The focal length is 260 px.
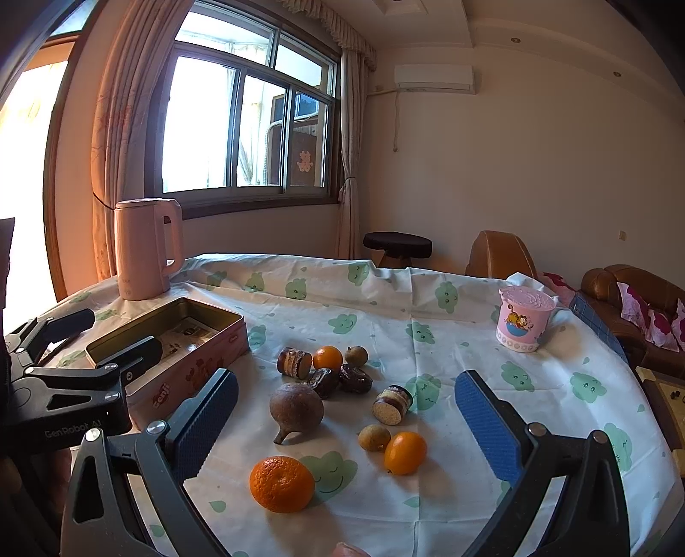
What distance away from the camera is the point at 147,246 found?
43.8cm

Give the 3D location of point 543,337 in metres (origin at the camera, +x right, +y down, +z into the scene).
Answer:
(0.341, 0.072, 0.354)

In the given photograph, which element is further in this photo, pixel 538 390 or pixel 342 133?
pixel 342 133

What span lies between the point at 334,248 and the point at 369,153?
3.533 ft

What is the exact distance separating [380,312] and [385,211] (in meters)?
2.295

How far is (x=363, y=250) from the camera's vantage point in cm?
263.6

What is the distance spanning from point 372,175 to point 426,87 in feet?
3.698

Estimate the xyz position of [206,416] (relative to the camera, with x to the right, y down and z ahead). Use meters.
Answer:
(-0.049, 0.043, 0.077)

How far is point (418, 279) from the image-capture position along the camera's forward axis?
0.493 m

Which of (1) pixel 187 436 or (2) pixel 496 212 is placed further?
(2) pixel 496 212

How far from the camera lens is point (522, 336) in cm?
34.2

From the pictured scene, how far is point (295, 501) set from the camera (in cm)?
13.4

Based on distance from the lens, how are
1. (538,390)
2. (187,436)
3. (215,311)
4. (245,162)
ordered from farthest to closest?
(245,162)
(215,311)
(538,390)
(187,436)

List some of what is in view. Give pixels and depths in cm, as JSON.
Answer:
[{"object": "big orange", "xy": [281, 483], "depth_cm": 13.9}, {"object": "desk", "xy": [428, 309], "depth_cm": 45.7}, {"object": "small orange fruit", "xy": [405, 452], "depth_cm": 17.6}]

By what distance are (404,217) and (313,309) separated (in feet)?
7.429

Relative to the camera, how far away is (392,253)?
2.173 metres

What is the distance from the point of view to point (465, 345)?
1.216 ft

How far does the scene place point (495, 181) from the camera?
1.953m
